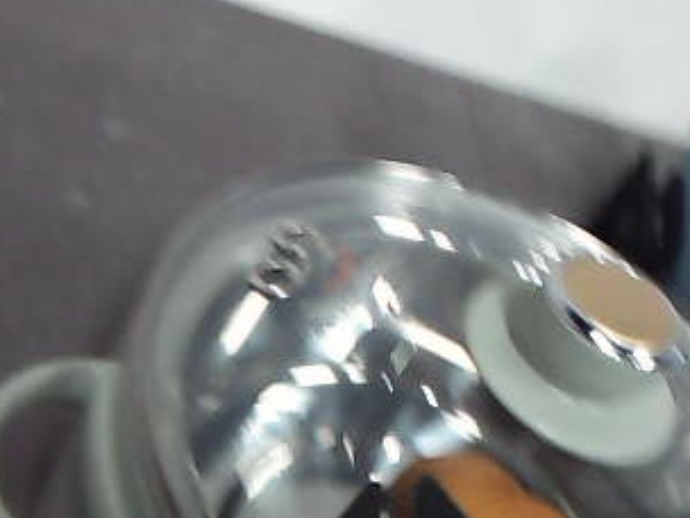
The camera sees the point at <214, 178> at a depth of 60.5 centimetres.
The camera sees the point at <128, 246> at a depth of 53.1 centimetres.
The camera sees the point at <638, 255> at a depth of 59.9 centimetres.
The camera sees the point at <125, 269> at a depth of 51.8 centimetres.
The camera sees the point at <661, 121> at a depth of 89.5 centimetres.
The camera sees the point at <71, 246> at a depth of 51.5 centimetres.
